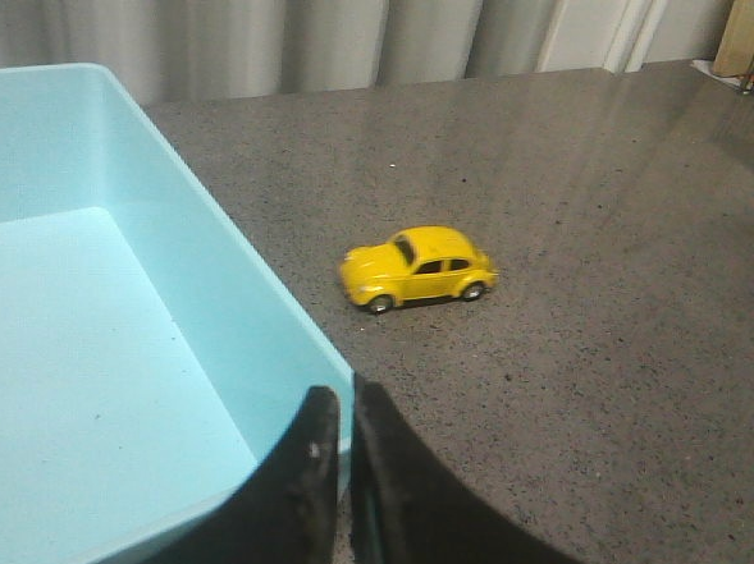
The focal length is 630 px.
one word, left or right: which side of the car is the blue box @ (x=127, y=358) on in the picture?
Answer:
left
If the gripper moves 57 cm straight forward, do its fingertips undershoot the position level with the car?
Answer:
no
